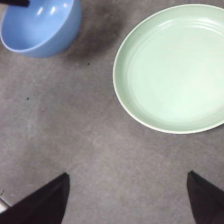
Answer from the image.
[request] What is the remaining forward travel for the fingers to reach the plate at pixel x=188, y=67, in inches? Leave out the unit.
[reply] 9.6
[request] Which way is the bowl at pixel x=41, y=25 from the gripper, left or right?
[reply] left
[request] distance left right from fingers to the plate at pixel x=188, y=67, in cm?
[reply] right 8.8
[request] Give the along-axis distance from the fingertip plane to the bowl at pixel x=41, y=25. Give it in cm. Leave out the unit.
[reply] 36.2
